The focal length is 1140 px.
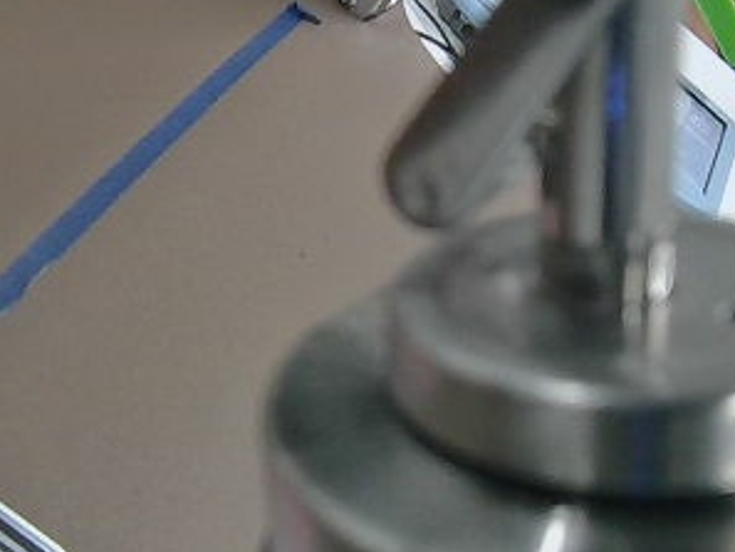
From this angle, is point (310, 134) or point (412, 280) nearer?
point (412, 280)

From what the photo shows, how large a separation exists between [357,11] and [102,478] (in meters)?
0.340

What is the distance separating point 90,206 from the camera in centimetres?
43.2

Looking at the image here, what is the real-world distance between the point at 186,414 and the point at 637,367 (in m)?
0.255

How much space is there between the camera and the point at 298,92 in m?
0.557

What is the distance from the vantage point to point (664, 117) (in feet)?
0.564

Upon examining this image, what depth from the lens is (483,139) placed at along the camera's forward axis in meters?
0.167

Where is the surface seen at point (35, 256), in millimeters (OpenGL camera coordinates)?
(-112, 6, -404)

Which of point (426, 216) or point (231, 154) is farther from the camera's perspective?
point (231, 154)

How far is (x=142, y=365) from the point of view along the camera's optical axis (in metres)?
0.400

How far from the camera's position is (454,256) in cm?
20.2

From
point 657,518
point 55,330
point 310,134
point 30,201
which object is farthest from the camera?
point 310,134

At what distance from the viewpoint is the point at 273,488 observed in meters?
0.185

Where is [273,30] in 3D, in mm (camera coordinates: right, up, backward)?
(-46, 121, -578)

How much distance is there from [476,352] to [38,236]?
273 millimetres

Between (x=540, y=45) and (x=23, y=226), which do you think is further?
(x=23, y=226)

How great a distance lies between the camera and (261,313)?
0.449 m

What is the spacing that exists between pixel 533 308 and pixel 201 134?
33.5 cm

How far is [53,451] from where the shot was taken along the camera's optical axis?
1.177 ft

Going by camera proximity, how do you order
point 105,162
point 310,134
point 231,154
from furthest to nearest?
point 310,134, point 231,154, point 105,162

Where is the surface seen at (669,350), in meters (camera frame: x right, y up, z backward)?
(0.046, -0.011, -0.170)

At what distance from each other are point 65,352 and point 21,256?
39 mm

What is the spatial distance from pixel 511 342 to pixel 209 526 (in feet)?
0.737
